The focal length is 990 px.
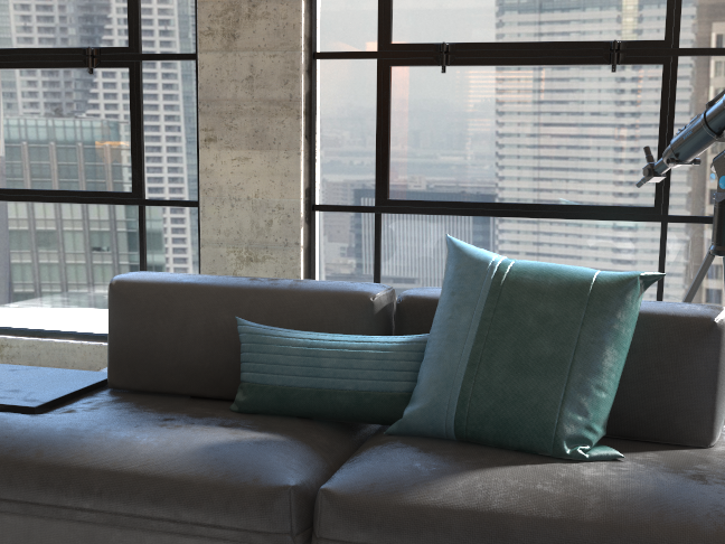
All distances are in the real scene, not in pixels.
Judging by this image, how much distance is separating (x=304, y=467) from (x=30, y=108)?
3.00 meters

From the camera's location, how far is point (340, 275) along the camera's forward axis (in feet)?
13.9

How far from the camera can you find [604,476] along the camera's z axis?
6.52 feet

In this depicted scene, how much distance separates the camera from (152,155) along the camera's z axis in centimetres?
442

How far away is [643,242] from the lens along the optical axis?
3.87 metres

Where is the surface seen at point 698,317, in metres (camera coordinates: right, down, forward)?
(0.78, 0.11, 2.29)

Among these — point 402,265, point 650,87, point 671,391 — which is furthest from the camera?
point 402,265

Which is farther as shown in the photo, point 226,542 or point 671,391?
point 671,391

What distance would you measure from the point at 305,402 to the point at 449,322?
41 centimetres

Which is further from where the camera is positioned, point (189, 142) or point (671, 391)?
point (189, 142)

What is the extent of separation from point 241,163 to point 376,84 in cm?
66

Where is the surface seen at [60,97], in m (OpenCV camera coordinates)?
(-1.35, -0.77, 4.52)

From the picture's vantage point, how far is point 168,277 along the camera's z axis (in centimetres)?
277

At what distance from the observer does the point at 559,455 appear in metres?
2.08

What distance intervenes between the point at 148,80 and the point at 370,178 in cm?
109

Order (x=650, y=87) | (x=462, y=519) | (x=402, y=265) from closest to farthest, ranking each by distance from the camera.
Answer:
(x=462, y=519) < (x=650, y=87) < (x=402, y=265)

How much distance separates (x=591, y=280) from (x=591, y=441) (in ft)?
1.20

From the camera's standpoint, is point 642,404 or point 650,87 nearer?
point 642,404

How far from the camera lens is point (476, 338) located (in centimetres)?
222

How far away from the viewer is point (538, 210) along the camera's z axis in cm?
396

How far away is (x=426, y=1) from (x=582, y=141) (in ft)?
2.74

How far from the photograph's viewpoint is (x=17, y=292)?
4693mm

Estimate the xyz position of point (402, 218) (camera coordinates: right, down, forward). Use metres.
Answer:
(0.17, -0.22, 4.13)
